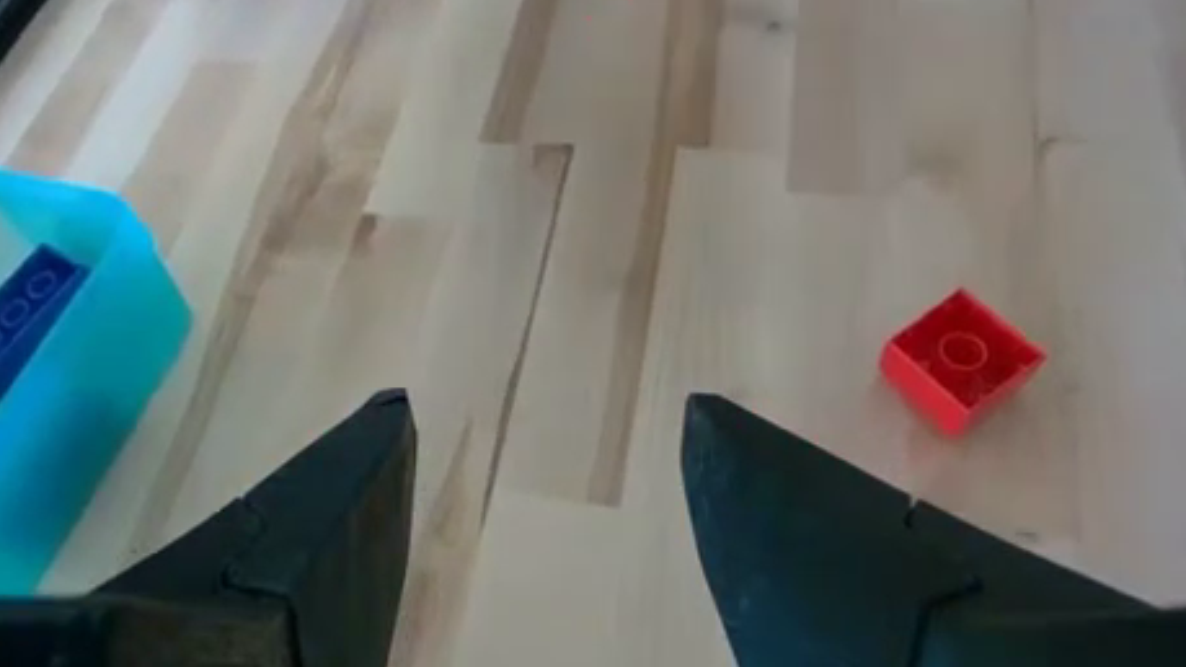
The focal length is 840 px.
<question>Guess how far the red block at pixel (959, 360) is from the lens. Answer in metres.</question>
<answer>0.262 m</answer>
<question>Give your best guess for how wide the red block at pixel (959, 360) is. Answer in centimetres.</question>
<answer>3.7 cm</answer>
